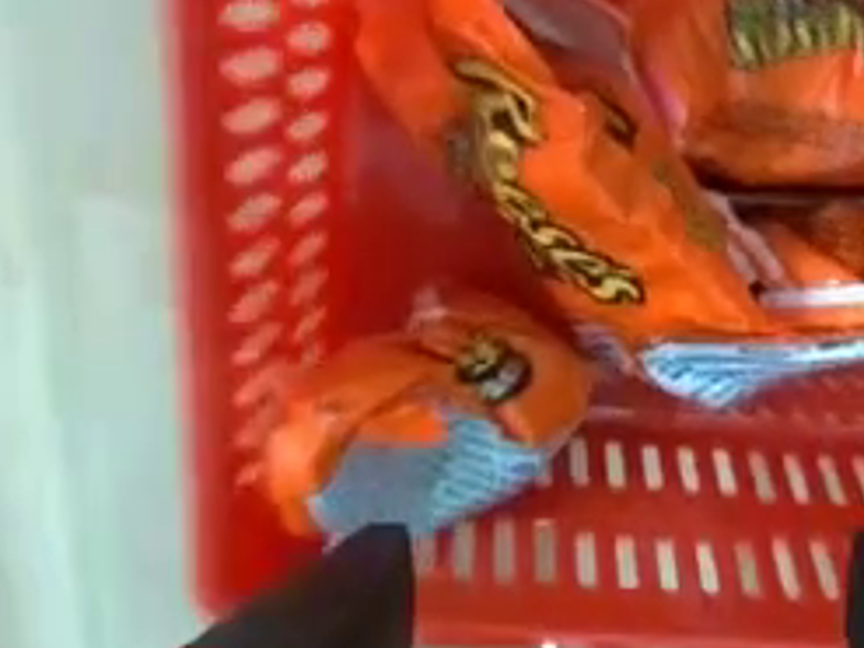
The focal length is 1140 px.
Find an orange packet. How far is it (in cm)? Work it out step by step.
Pixel: (428, 418)
Opposite edges: (280, 509), (557, 339)
Apparent size = √((557 − 280)² + (509 − 339)²) = 325 px
Real size ≈ 5.5 cm
Distance from the camera = focal length × real size / apparent size = 1140 × 5.5 / 325 = 19.3 cm
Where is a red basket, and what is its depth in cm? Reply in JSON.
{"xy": [676, 551], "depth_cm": 19.5}
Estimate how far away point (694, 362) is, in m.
0.189
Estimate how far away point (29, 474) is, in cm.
23.0
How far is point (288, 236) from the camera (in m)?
0.176
